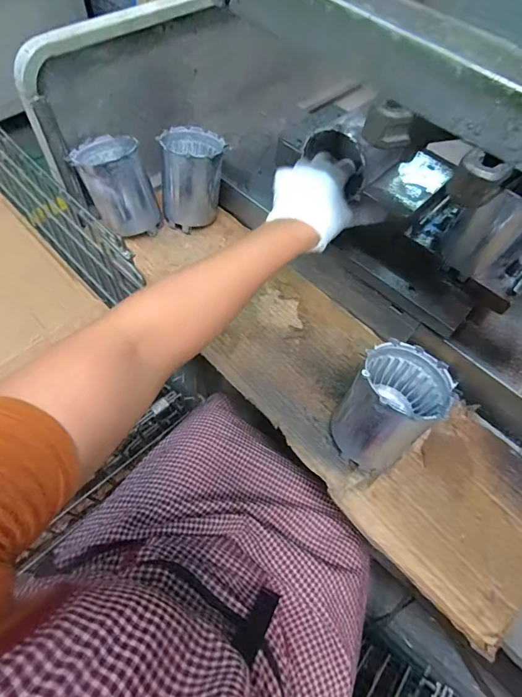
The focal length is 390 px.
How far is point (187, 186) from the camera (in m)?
0.568
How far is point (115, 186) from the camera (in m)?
0.541
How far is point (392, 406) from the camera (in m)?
0.389
